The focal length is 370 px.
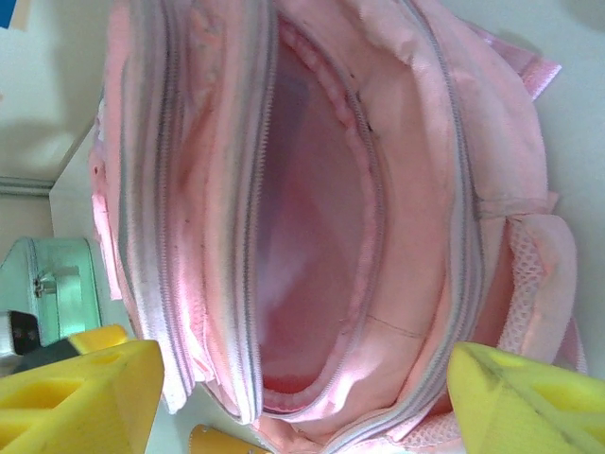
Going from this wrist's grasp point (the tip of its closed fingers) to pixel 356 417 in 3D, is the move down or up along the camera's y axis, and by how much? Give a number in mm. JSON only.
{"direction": "down", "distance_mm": 67}

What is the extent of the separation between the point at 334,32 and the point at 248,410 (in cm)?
17.7

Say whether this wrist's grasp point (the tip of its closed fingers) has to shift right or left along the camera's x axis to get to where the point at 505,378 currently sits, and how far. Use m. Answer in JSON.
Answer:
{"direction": "right", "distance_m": 0.038}

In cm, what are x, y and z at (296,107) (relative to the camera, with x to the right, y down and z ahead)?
(-0.2, -5.8, 18.1)

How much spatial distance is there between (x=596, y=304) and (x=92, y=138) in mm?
687

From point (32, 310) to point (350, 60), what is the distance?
1.863 ft

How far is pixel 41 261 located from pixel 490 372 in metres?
0.64

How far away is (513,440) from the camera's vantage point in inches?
2.64

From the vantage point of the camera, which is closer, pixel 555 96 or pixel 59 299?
pixel 555 96

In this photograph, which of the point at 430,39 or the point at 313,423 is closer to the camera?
the point at 430,39

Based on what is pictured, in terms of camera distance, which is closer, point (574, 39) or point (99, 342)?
point (574, 39)

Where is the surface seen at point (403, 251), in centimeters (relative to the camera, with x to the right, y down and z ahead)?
(4.7, 1.1, 16.9)

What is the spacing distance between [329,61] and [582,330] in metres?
0.18

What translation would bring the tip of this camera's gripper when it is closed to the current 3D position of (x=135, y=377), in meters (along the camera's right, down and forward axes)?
(-0.038, -0.001, -0.013)

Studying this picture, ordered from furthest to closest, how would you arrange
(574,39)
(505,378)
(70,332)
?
(70,332), (574,39), (505,378)

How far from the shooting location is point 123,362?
78 millimetres

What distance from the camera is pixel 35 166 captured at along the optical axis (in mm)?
724

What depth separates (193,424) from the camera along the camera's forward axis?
1.347 ft

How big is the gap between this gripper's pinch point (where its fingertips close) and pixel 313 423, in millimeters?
145

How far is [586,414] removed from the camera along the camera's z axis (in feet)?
0.20

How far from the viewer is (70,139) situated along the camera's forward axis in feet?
2.23

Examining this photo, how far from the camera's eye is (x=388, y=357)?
0.576 feet

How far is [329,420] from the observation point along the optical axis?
20.6cm

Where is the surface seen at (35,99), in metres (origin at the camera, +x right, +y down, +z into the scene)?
(-0.412, -0.197, 0.570)

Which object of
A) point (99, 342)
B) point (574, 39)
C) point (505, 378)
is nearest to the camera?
point (505, 378)

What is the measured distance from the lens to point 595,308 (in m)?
0.18

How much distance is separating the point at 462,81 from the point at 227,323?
0.14 metres
